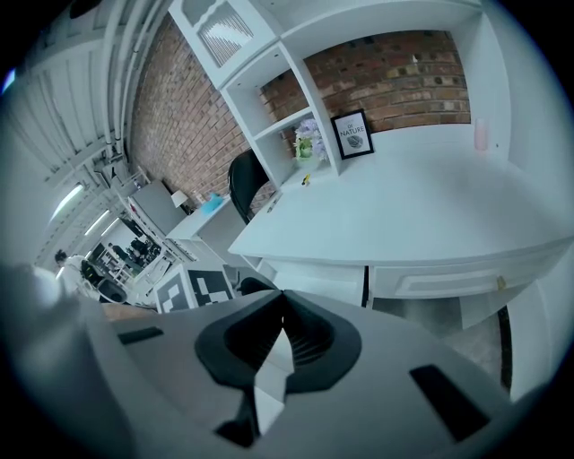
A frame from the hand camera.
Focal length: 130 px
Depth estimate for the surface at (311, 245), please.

27.1 cm

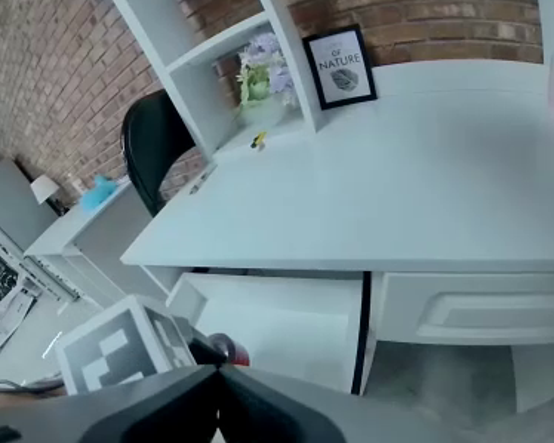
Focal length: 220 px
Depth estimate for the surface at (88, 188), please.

125.6 cm

